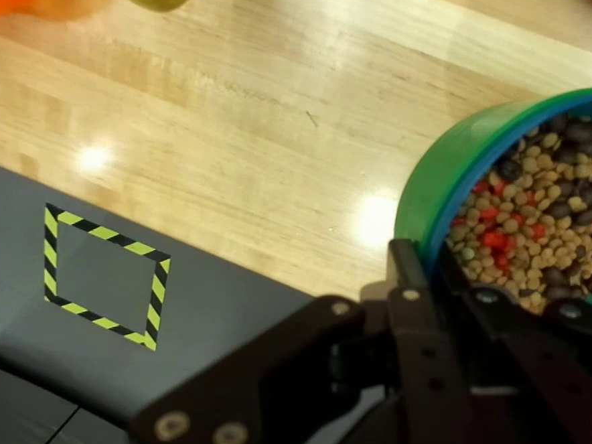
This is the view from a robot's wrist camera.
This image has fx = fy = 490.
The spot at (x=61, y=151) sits 35.7 cm from the camera.
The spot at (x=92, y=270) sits 181.8 cm from the camera.
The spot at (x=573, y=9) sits 22.5 cm from the camera.
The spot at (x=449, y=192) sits 14.5 cm from the camera.
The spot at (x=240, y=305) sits 169.1 cm from the camera.
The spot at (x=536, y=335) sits 9.9 cm from the camera.
